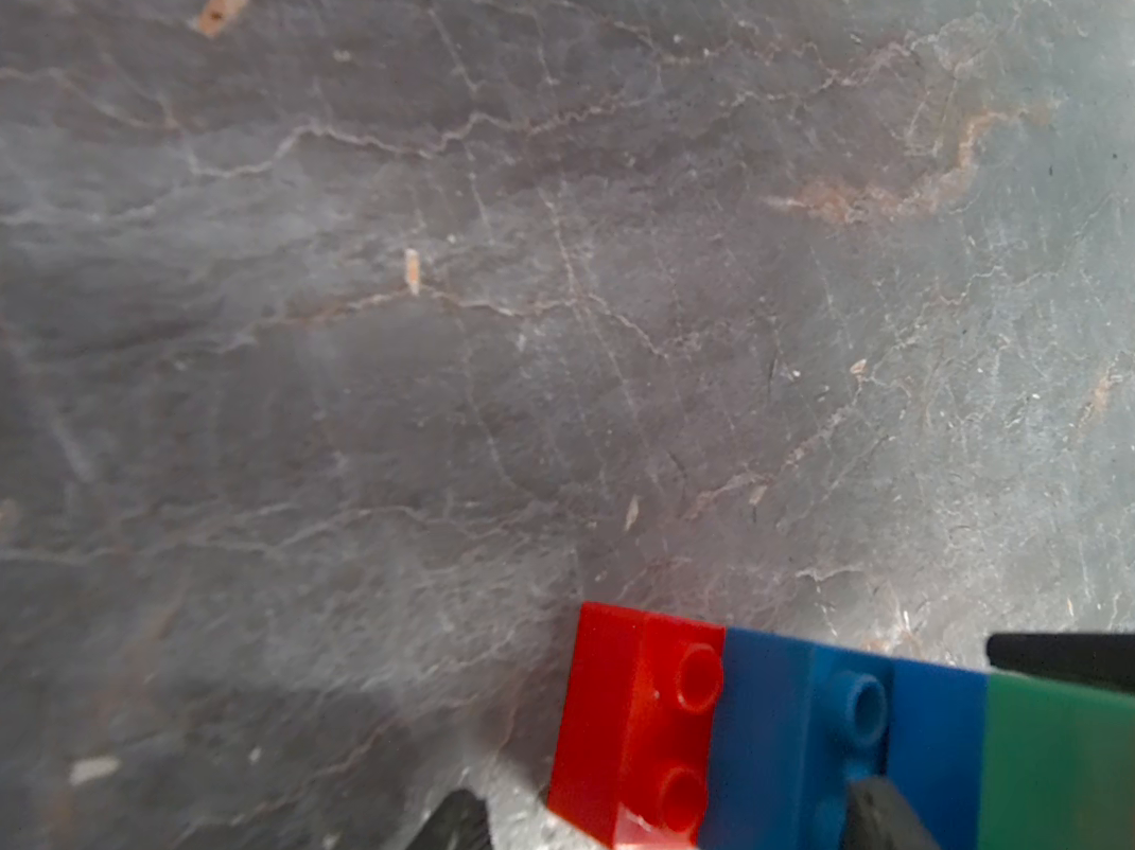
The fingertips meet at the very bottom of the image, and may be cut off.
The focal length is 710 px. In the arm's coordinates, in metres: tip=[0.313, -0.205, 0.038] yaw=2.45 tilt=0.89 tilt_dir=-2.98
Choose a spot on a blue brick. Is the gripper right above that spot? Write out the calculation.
Blue brick: pixel (767, 768)
Going straight down, the gripper lands at: (612, 811)
Gap right in the image: about 0.016 m
Gap up in the image: about 0.006 m
Image right, in the arm's axes = (cos(yaw), sin(yaw)) = (cos(2.45), sin(2.45)) = (-0.770, 0.638)
Image up, in the arm's axes = (-sin(yaw), cos(yaw)) = (-0.638, -0.770)
Move = gap right * image right + gap up * image up = 0.016 * (-0.770, 0.638) + 0.006 * (-0.638, -0.770) = (-0.016, 0.006) m
Target = tip + move = (0.313, -0.205) + (-0.016, 0.006) = (0.297, -0.199) m
Distance to move = sqrt((-0.016)^2 + 0.006^2) = 0.017 m
Lined up (within 0.02 m)? 0.017 < 0.02, so yes
